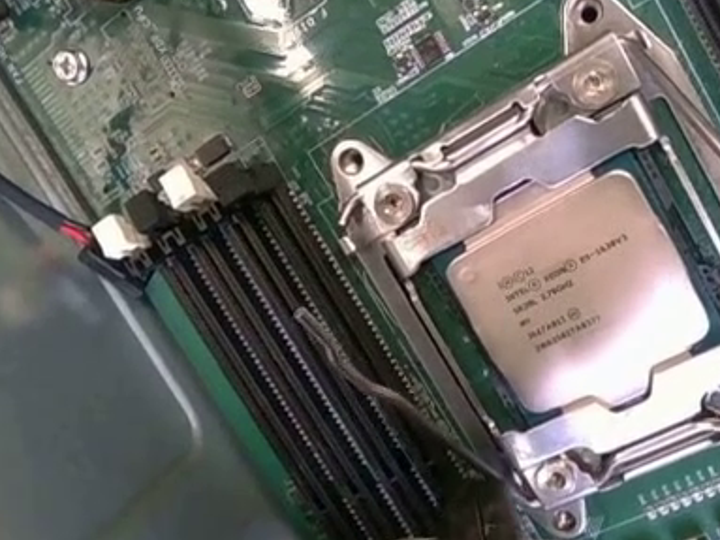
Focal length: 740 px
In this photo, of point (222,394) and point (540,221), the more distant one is point (222,394).
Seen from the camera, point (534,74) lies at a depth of 14.9 cm.
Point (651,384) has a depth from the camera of 14.8 cm.
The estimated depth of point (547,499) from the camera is 16.2 cm.
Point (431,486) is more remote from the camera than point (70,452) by 2.6 cm.
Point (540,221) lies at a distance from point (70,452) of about 10.4 cm.
